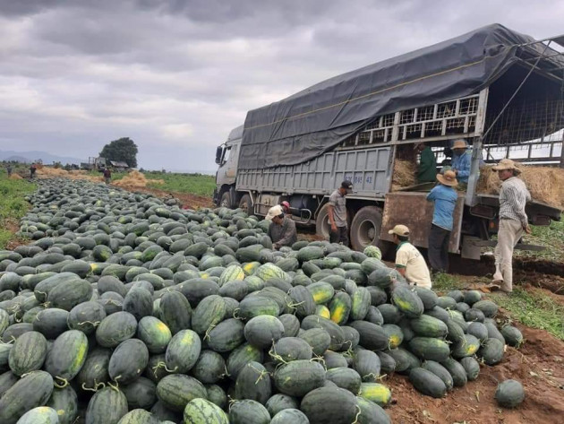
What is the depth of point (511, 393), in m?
4.09
